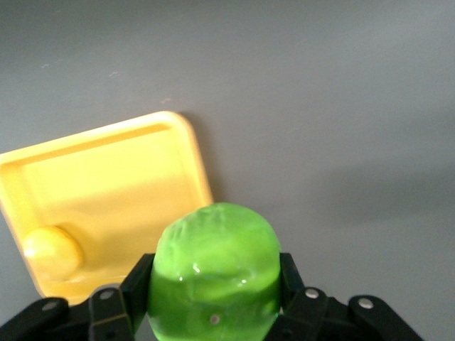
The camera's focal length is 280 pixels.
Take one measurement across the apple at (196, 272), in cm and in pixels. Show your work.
Physical span ~ 6.3 cm
Edge pixels: (151, 272), (280, 272)
Apparent span = 280 - 151 = 129 px
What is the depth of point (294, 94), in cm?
32.3
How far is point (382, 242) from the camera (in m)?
0.351
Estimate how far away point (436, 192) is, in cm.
32.6
